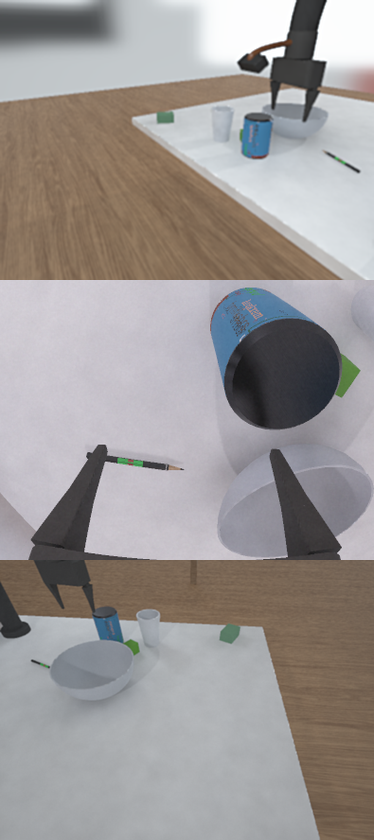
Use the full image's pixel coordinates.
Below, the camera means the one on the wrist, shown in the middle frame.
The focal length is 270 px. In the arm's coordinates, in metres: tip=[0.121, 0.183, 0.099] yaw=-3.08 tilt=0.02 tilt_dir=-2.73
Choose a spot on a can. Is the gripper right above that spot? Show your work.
Can: pixel (272, 359)
Spot straight below the gripper: (187, 363)
Gap right in the image ≈ 0.044 m
Gap up in the image ≈ 0.054 m
Image right, in the arm's axes = (cos(yaw), sin(yaw)) = (cos(-3.08), sin(-3.08)) = (-0.998, -0.062)
Image up, in the arm's axes = (-sin(yaw), cos(yaw)) = (0.062, -0.998)
Move = gap right × image right + gap up × image up = 0.044 × (-0.998, -0.062) + 0.054 × (0.062, -0.998) = (-0.041, -0.057) m
Target = tip + move = (0.121, 0.183) + (-0.041, -0.057) = (0.080, 0.126) m
Distance to move = √((-0.041)² + (-0.057)²) = 0.070 m
Lined up (within 0.02 m)? 0.070 ≥ 0.02, so no
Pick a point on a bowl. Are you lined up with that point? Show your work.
Bowl: pixel (262, 508)
Spot straight below the gripper: (187, 363)
Gap right in the image ≈ 0.114 m
Gap up in the image ≈ -0.218 m
Image right, in the arm's axes = (cos(yaw), sin(yaw)) = (cos(-3.08), sin(-3.08)) = (-0.998, -0.062)
Image up, in the arm's axes = (-sin(yaw), cos(yaw)) = (0.062, -0.998)
Move = gap right × image right + gap up × image up = 0.114 × (-0.998, -0.062) + (-0.218) × (0.062, -0.998) = (-0.127, 0.210) m
Target = tip + move = (0.121, 0.183) + (-0.127, 0.210) = (-0.006, 0.393) m
Distance to move = √((-0.127)² + 0.210²) = 0.245 m
Lined up (within 0.02 m)? 0.245 ≥ 0.02, so no
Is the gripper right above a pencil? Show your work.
Pencil: pixel (138, 463)
Spot straight below the gripper: (187, 363)
Gap right in the image ≈ -0.059 m
Gap up in the image ≈ -0.131 m
Image right, in the arm's axes = (cos(yaw), sin(yaw)) = (cos(-3.08), sin(-3.08)) = (-0.998, -0.062)
Image up, in the arm's axes = (-sin(yaw), cos(yaw)) = (0.062, -0.998)
Move = gap right × image right + gap up × image up = -0.059 × (-0.998, -0.062) + (-0.131) × (0.062, -0.998) = (0.051, 0.134) m
Target = tip + move = (0.121, 0.183) + (0.051, 0.134) = (0.172, 0.317) m
Distance to move = √(0.051² + 0.134²) = 0.143 m
Lined up (within 0.02 m)? 0.143 ≥ 0.02, so no
